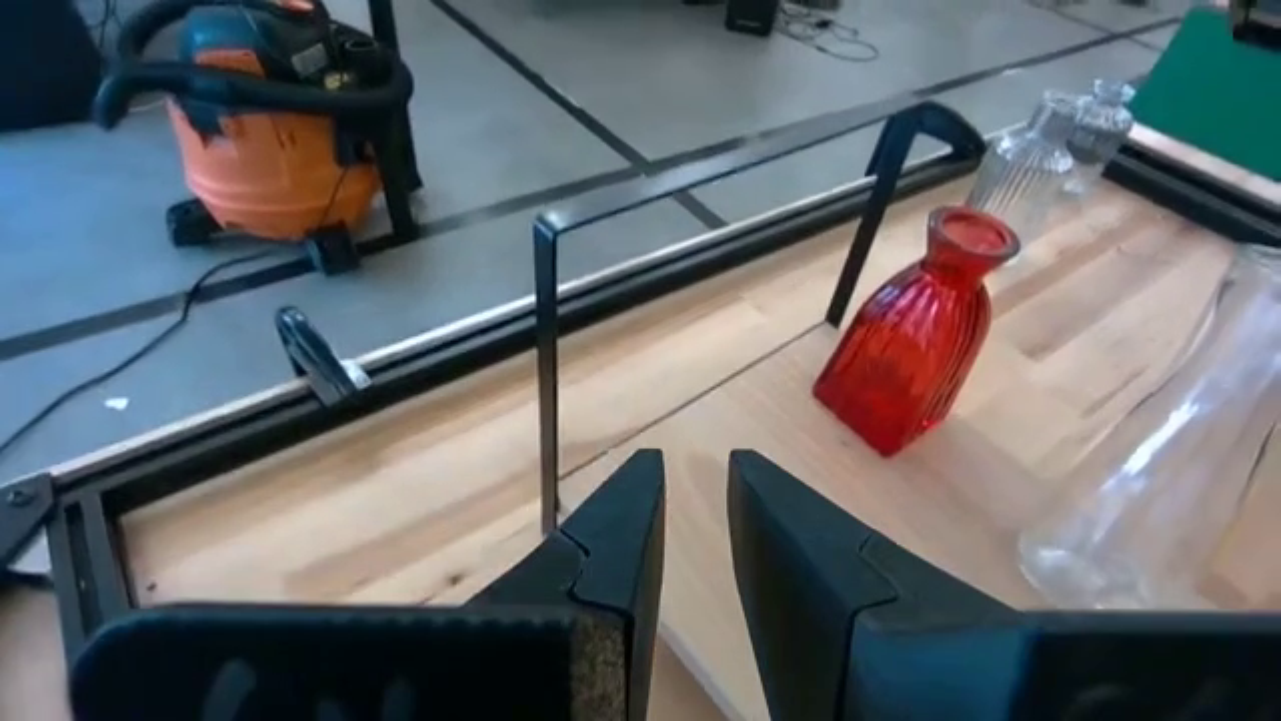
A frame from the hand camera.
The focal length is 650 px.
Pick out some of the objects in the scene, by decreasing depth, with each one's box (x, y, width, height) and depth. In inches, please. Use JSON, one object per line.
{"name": "orange vacuum cleaner", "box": [94, 0, 326, 274], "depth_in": 57.8}
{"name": "green board", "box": [1131, 8, 150, 172], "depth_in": 50.7}
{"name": "clear glass vase", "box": [1067, 80, 68, 116], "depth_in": 22.7}
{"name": "clear glass vase", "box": [965, 92, 114, 154], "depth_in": 19.3}
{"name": "red glass vase", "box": [815, 206, 204, 251], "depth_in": 11.6}

